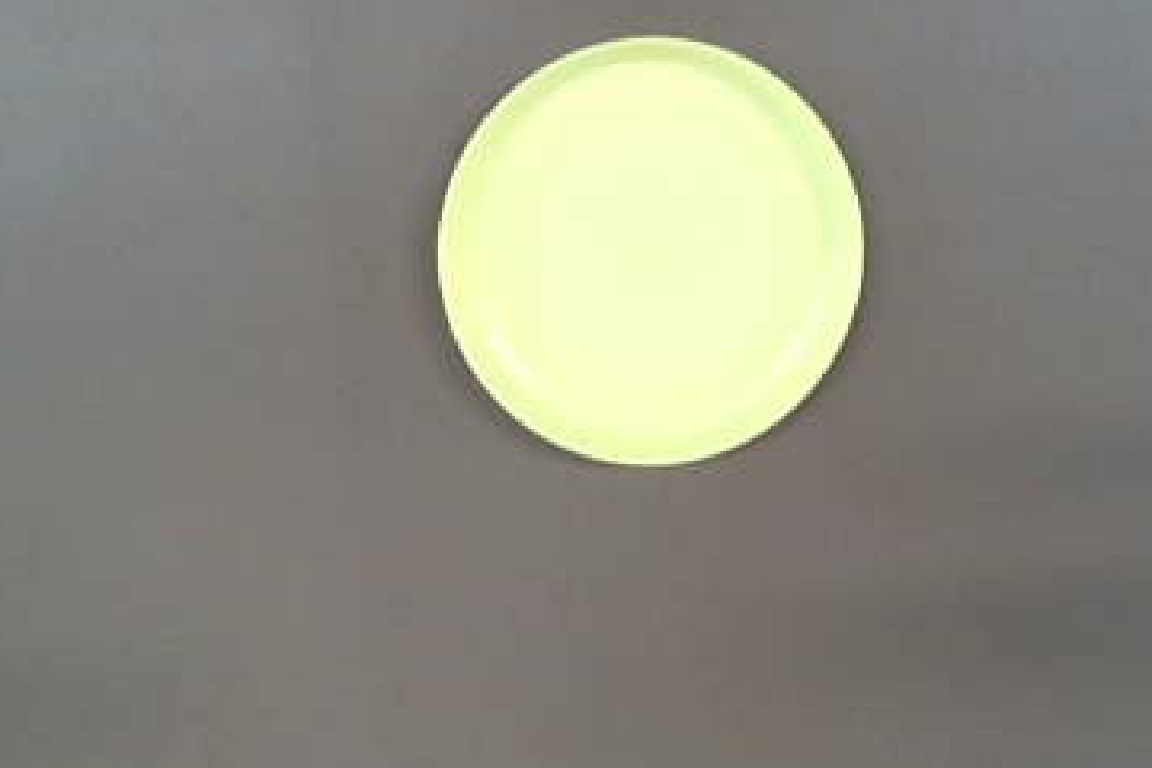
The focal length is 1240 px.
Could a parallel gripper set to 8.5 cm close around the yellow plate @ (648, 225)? no
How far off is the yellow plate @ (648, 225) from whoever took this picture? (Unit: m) 0.543 m
